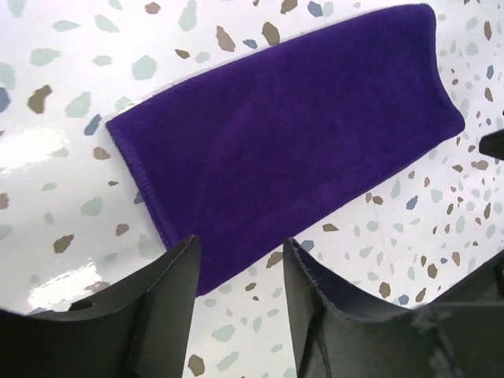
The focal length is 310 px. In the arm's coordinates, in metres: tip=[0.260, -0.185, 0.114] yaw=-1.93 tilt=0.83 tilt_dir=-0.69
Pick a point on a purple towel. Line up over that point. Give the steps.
Purple towel: pixel (250, 150)
Where the gripper would land: (203, 215)
Gap right in the image ≈ 0.040 m
Gap up in the image ≈ 0.051 m
Image right, in the arm's axes = (cos(yaw), sin(yaw)) = (cos(-1.93), sin(-1.93)) = (-0.352, -0.936)
Image up, in the arm's axes = (-sin(yaw), cos(yaw)) = (0.936, -0.352)
Move = gap right × image right + gap up × image up = 0.040 × (-0.352, -0.936) + 0.051 × (0.936, -0.352) = (0.034, -0.055) m
Target = tip + move = (0.260, -0.185) + (0.034, -0.055) = (0.294, -0.240) m
Length of the move = √(0.034² + (-0.055)²) = 0.065 m
Lined up already (within 0.02 m)? 0.065 ≥ 0.02, so no
